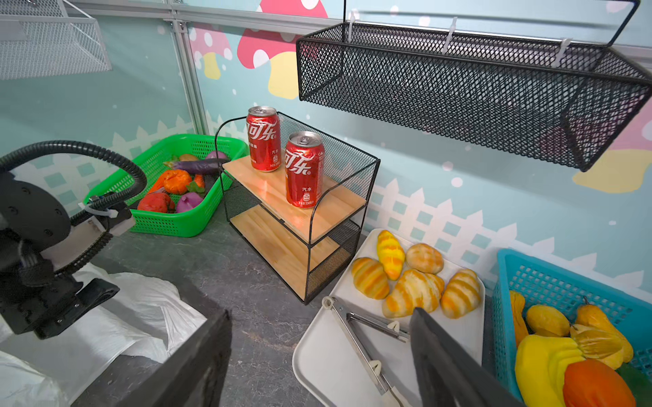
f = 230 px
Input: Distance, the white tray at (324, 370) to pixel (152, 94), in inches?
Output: About 31.2 in, straight-line.
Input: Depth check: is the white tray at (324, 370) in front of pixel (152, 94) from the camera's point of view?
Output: Yep
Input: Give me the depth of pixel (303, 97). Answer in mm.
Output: It's 366 mm away.
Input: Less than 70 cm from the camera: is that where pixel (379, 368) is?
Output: Yep
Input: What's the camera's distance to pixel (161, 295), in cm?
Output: Roughly 38.5 cm from the viewpoint.
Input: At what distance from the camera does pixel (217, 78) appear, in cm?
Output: Its depth is about 69.1 cm.
